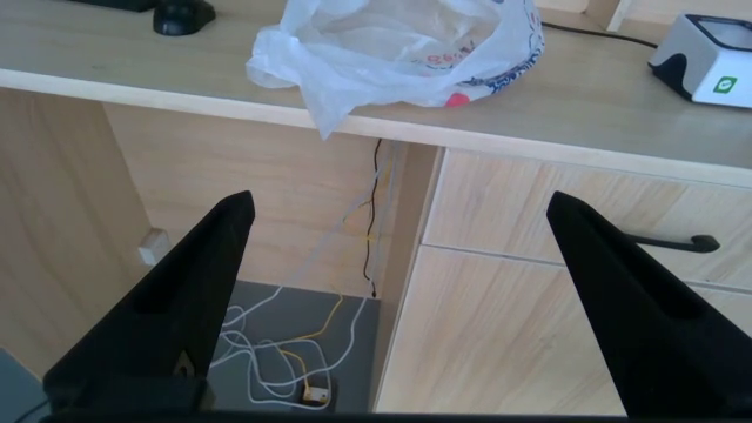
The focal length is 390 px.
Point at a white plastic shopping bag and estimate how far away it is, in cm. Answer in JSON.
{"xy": [400, 47], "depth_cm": 45.7}
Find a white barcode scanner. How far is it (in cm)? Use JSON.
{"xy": [705, 59], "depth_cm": 43.6}
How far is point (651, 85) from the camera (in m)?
0.484
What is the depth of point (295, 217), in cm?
111.3
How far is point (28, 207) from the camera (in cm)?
78.6
